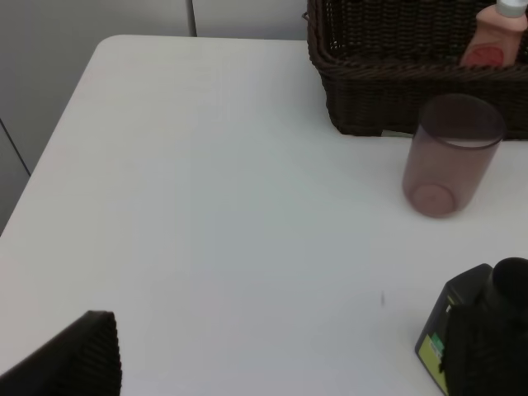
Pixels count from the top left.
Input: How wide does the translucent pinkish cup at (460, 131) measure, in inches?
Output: Around 2.5 in
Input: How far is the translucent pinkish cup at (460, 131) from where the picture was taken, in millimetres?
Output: Around 409 mm
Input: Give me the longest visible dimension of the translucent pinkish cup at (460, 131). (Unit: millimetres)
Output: Around 107 mm
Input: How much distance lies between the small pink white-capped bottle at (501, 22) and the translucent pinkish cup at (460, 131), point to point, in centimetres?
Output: Around 15.6 cm
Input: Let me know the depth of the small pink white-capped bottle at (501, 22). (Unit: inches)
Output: Around 19.2 in
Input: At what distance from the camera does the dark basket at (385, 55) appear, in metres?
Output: Around 0.609 m
